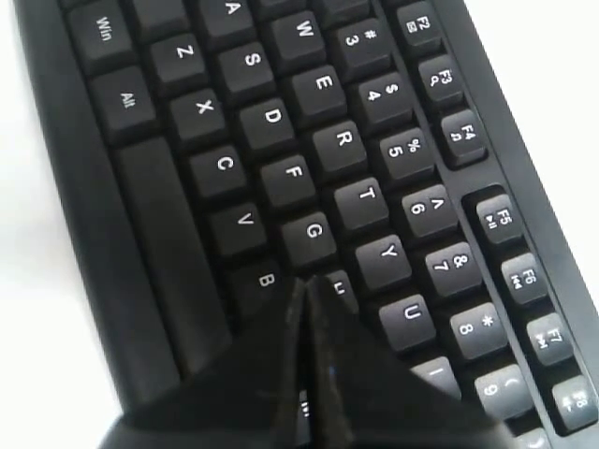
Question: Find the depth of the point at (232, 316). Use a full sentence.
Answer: Along the camera's viewing axis, the point at (232, 316) is 13.6 cm out.

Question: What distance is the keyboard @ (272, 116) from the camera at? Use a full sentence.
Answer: The depth of the keyboard @ (272, 116) is 14.3 cm.

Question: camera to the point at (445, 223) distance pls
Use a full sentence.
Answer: The point at (445, 223) is at a depth of 14.1 cm.

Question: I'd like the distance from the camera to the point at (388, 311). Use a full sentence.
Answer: The point at (388, 311) lies at roughly 13.6 cm from the camera.

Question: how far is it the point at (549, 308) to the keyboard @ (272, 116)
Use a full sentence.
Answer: The Euclidean distance from the point at (549, 308) to the keyboard @ (272, 116) measures 10.2 cm.

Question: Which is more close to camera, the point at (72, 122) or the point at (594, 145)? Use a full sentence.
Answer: Of the point at (72, 122) and the point at (594, 145), the lower depth value goes to the point at (72, 122).

